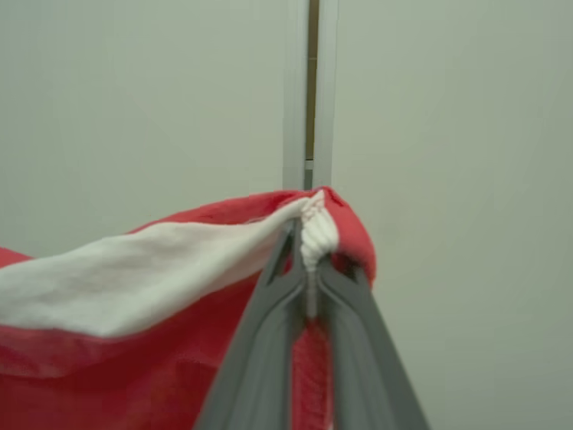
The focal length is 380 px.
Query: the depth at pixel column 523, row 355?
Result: Depth: 57.1 cm.
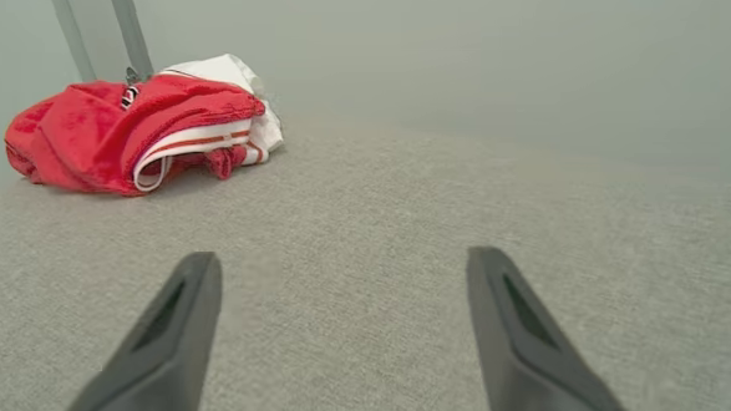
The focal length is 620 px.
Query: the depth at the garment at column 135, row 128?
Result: Depth: 41.5 cm.
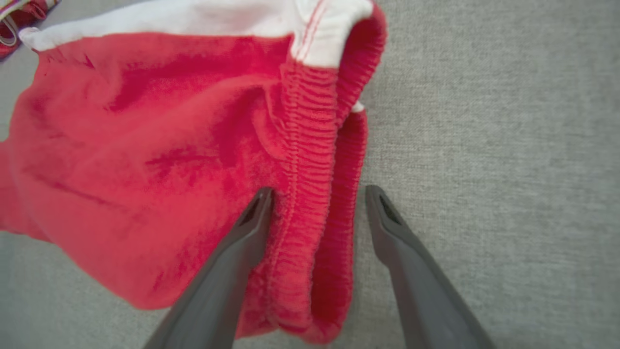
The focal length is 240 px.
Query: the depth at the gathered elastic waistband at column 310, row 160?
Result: Depth: 8.3 cm.
